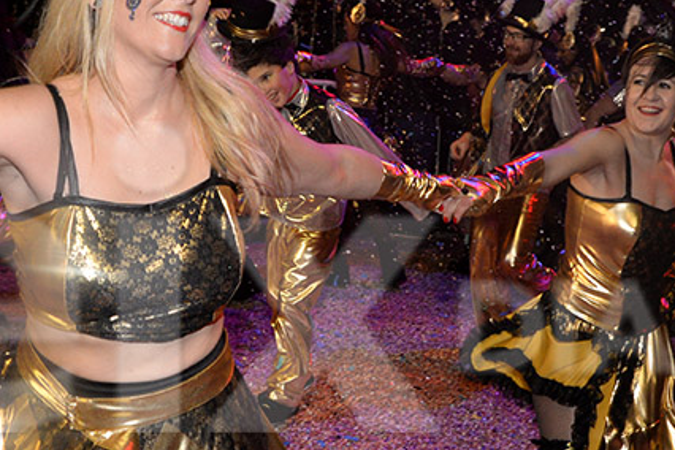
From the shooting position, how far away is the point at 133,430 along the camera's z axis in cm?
187

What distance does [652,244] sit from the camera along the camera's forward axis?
3.10m

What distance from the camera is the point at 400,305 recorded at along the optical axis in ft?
22.8

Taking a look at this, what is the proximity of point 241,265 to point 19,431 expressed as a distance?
0.64 m

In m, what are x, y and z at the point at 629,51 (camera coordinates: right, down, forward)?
(1.15, -0.69, 3.32)

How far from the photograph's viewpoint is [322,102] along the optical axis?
15.2 feet

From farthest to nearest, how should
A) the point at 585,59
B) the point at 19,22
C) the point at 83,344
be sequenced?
1. the point at 585,59
2. the point at 19,22
3. the point at 83,344

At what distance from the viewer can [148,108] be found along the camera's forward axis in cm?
199

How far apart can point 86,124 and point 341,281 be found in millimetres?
5679

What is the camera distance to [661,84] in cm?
317

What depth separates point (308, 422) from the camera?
181 inches

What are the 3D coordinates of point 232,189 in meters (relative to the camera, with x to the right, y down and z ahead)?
(-0.27, -0.09, 2.10)

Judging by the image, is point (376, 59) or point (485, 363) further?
point (376, 59)

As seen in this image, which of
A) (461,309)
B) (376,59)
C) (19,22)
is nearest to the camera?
(19,22)

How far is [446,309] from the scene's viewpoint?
692 cm

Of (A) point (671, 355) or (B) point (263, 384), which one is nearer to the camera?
(A) point (671, 355)

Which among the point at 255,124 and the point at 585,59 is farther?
the point at 585,59

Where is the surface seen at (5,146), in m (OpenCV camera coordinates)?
(-0.69, -0.16, 1.71)

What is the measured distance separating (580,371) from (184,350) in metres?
1.65

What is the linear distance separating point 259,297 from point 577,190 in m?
4.20

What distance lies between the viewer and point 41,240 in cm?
181

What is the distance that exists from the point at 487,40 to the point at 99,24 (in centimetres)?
882

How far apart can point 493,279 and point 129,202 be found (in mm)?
4753
